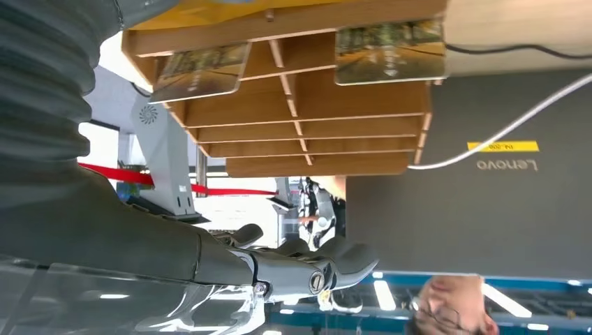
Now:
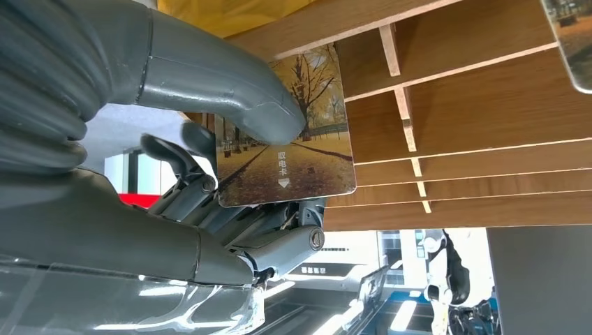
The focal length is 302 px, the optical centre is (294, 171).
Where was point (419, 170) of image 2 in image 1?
[300, 130]
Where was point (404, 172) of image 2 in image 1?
[290, 131]
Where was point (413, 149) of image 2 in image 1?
[294, 114]
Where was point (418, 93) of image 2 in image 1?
[304, 78]
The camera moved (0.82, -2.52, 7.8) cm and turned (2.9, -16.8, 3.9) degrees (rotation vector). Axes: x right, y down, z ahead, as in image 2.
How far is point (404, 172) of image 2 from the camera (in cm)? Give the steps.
Match in image 1: (290, 131)
Lens distortion: small
With the camera's turn undone = (290, 131) rotated by (-2.9, 16.8, -3.9) degrees = (378, 143)
Disparity in y = 143 - 172 = -29 px
Pixels from centre = 143 - 171 = -28 px
Depth = (focal length * move down - pixels from centre * move ahead) / disparity = (302 * (-2.52) - (-28) * 7.8) / (-29) = (-761.04 - (-218.4)) / (-29) = -542.64 / (-29) = 18.7 cm
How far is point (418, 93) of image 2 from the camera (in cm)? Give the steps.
Match in image 1: (304, 78)
Lens distortion: small
With the camera's turn undone = (304, 78) rotated by (-2.9, 16.8, -3.9) degrees = (389, 87)
Disparity in x = 389 - 418 = -29 px
Pixels from centre = 389 - 294 = 95 px
Depth = (focal length * move right - pixels from centre * move ahead) / disparity = (302 * 0.82 - 95 * 7.8) / (-29) = (247.64 - 741) / (-29) = -493.36 / (-29) = 17.0 cm
